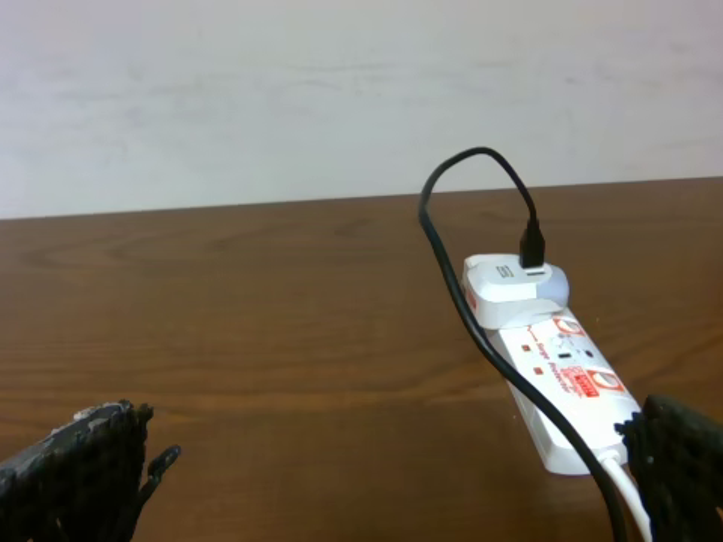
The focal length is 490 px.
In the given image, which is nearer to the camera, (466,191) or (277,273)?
(277,273)

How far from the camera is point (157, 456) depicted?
29.6 centimetres

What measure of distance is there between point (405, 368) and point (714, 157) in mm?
554

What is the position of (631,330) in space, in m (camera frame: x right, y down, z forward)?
(0.211, 0.046, 0.372)

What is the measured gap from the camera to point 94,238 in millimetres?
554

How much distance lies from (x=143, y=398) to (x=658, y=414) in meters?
0.332

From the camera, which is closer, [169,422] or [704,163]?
[169,422]

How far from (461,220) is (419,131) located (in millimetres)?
122

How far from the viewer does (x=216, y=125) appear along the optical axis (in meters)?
0.562

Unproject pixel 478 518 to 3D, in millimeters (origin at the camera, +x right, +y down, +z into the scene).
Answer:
(61, 129, 252)

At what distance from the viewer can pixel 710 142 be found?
1.996 ft

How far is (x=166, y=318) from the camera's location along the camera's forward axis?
41.8 centimetres

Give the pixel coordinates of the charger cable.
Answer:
(458,303)

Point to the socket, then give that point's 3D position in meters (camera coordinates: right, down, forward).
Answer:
[564,369], at (0.129, 0.063, 0.305)

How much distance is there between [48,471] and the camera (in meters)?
0.073

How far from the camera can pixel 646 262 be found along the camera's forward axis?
454 mm

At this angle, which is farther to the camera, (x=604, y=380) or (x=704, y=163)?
(x=704, y=163)

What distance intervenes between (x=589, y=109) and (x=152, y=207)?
0.546 metres

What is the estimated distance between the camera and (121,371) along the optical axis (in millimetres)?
365
